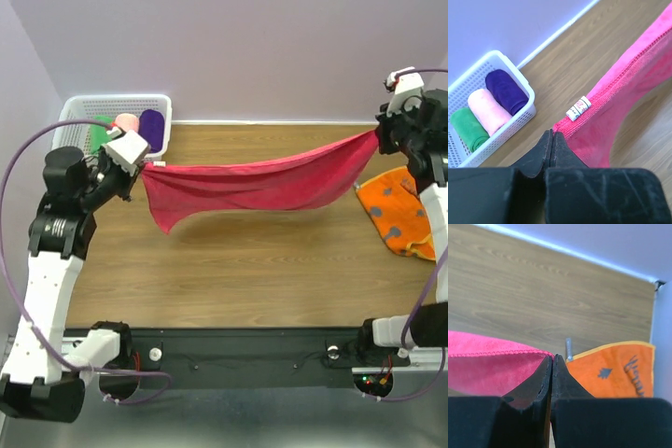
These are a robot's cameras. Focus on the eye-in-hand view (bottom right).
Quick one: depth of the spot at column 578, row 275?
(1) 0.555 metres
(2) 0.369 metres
(1) 0.555 metres
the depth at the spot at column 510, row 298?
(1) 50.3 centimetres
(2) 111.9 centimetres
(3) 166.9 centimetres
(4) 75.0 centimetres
(1) 50.3 centimetres
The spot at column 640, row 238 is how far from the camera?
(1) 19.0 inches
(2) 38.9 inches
(1) 19.0 inches
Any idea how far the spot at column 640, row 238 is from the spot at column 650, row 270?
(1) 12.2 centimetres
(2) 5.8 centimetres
(1) 12.2 centimetres
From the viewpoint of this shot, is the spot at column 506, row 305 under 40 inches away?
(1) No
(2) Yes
(2) Yes
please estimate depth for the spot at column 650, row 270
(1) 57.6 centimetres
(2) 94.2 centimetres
(1) 57.6 centimetres
